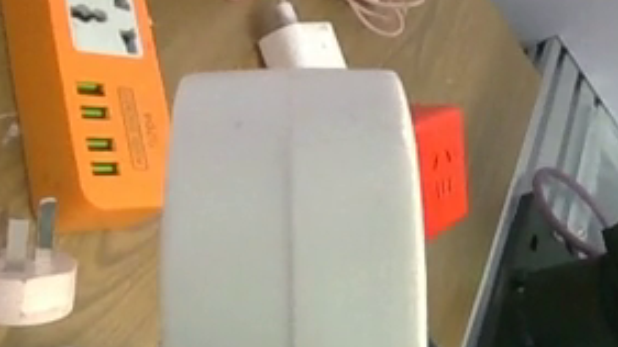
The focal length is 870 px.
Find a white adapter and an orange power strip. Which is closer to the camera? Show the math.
White adapter: pixel (293, 330), depth ≈ 7.0 cm
Orange power strip: pixel (89, 88), depth ≈ 32.3 cm
Compare the depths: 7.0 < 32.3
Closer: white adapter
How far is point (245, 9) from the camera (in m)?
0.462
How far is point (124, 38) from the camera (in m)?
0.351
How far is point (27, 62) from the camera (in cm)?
32.8
